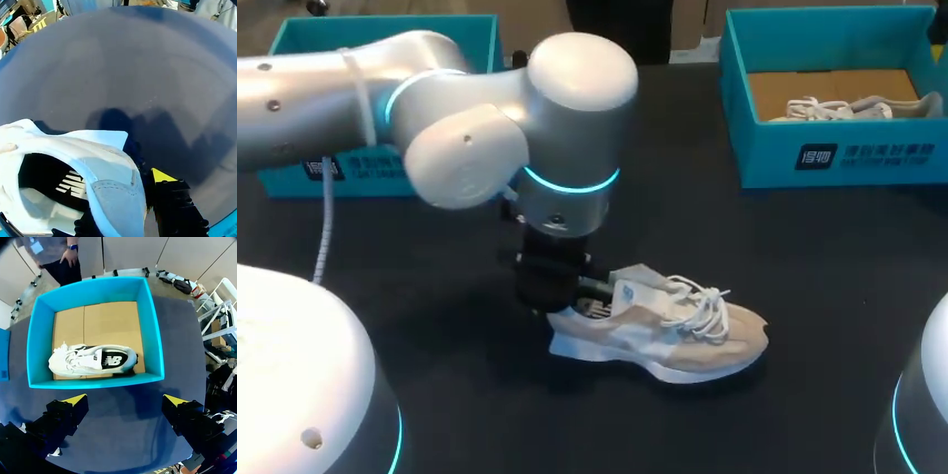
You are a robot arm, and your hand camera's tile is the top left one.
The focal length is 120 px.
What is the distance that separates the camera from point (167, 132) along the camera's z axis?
0.586 feet

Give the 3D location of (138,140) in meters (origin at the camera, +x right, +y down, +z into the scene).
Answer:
(0.031, 0.035, 0.179)

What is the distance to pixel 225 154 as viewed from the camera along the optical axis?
0.167 metres

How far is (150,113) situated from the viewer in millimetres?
183

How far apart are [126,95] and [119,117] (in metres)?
0.037

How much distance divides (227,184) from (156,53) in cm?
33.5

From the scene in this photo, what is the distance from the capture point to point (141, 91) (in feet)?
0.615

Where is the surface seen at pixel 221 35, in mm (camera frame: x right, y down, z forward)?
(302, -276, 200)

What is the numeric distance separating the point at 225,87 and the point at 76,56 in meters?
0.323

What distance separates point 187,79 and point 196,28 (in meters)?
0.187

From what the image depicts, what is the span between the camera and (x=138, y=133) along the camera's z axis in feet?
0.593

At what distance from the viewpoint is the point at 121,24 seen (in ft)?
0.673

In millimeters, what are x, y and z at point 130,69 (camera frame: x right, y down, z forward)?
(18, -84, 192)

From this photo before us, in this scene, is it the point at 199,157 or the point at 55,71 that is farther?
the point at 55,71

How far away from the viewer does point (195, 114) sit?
7.07 inches

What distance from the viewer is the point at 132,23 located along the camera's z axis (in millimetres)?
205

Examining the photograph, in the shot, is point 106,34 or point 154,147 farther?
point 106,34

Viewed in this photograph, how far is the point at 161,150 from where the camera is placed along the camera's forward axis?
0.578ft

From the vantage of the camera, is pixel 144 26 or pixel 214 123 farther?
pixel 144 26

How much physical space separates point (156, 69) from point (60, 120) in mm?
186

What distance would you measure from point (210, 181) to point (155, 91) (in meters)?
0.213
